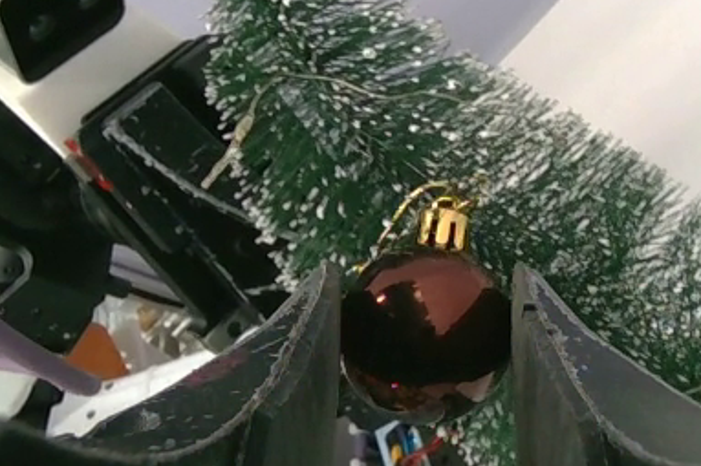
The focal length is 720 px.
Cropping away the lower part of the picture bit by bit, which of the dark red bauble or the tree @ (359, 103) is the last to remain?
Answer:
the tree
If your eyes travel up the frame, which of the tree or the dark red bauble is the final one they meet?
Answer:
the tree
